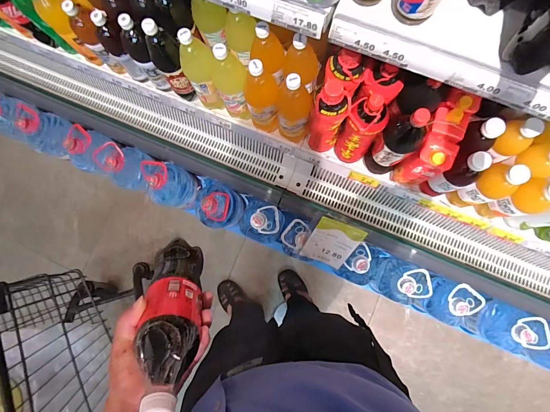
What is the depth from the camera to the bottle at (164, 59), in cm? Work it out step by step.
Edges: (153, 19), (181, 97)
Actual size parallel to the image plane: about 22.3 cm
Size in the image = sqrt((181 - 153)^2 + (97 - 19)^2) = 83 px
Focal length: about 310 px
Distance from the camera = focal length * actual size / size in the image = 310 * 22.3 / 83 = 83.3 cm
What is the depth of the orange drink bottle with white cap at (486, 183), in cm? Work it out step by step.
Edges: (458, 207), (522, 164)
Actual size parallel to the image plane: about 19.1 cm
Size in the image = sqrt((522 - 458)^2 + (207 - 164)^2) = 77 px
Distance from the camera = focal length * actual size / size in the image = 310 * 19.1 / 77 = 76.9 cm
